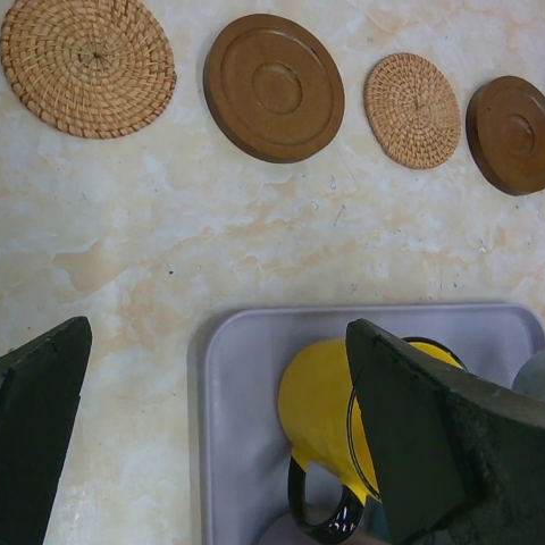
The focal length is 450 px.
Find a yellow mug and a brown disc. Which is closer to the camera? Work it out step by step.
Yellow mug: pixel (319, 413), depth ≈ 24.4 cm
Brown disc: pixel (274, 90), depth ≈ 31.9 cm
Depths: 24.4 < 31.9
Closer to the camera: yellow mug
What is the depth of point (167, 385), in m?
0.275
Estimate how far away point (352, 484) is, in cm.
22.2
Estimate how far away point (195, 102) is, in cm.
30.4
